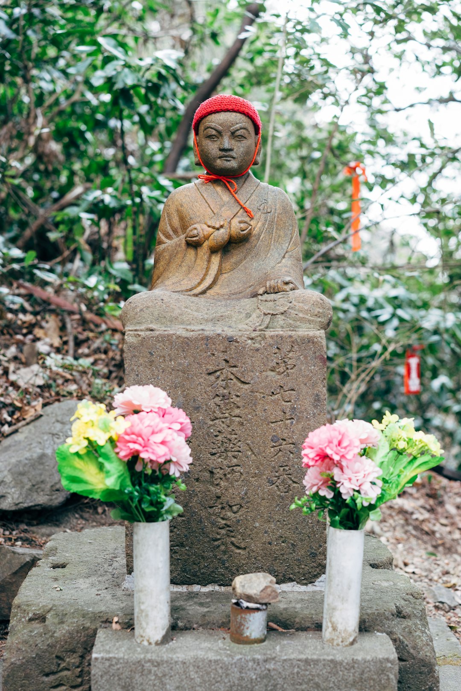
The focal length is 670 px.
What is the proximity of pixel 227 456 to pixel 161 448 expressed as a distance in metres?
0.72

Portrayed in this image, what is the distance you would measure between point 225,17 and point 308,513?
222 inches

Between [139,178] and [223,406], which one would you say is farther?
[139,178]

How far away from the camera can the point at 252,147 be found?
125 inches

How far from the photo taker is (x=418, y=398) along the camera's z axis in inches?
273

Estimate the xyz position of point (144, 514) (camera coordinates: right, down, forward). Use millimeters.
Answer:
(-290, 573, 2270)

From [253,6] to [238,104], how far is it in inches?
129

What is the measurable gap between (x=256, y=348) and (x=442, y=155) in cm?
336

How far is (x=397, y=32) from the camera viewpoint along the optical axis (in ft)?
16.2

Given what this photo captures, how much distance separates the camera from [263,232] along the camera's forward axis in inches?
127

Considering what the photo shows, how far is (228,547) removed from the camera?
284 centimetres

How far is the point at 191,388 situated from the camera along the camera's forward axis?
2.83 m

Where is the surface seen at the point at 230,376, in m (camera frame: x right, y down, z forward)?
(0.00, 0.13, 2.83)

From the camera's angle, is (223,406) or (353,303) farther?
(353,303)

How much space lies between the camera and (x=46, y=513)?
13.6ft

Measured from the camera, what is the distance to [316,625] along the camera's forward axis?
2484 millimetres

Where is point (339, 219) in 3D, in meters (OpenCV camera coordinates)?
(1.08, -1.25, 6.62)

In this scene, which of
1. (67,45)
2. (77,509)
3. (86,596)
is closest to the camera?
(86,596)

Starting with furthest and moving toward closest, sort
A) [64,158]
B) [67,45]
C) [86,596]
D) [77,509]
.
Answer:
1. [64,158]
2. [67,45]
3. [77,509]
4. [86,596]

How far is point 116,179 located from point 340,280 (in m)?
2.20

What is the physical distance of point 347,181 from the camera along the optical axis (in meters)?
6.58

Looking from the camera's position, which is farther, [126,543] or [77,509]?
[77,509]

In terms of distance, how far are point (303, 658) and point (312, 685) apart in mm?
92
